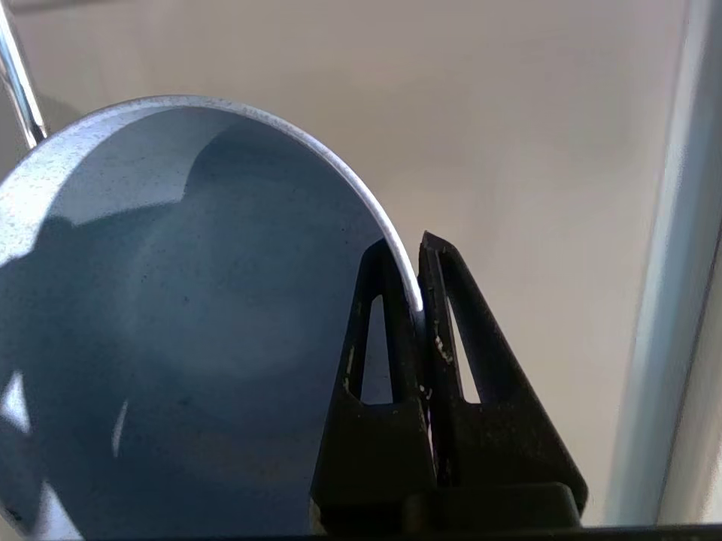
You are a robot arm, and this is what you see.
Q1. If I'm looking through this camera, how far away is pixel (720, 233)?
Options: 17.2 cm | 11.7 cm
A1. 17.2 cm

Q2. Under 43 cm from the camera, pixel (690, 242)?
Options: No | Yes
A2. Yes

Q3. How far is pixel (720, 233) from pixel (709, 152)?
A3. 3.0 cm

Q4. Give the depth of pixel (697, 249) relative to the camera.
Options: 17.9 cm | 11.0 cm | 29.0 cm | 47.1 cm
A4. 17.9 cm

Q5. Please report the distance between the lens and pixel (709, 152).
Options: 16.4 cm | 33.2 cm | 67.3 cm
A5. 16.4 cm

